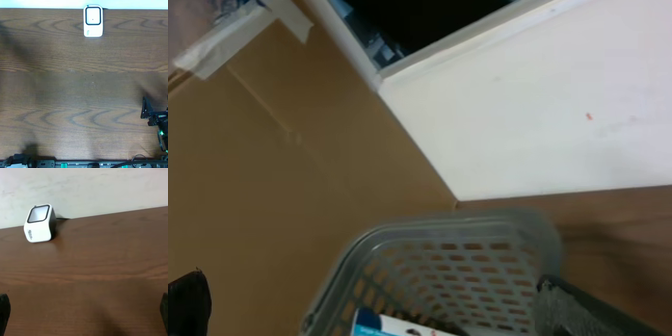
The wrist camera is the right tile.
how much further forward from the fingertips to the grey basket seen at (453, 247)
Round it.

28 centimetres

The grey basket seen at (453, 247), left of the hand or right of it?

Right

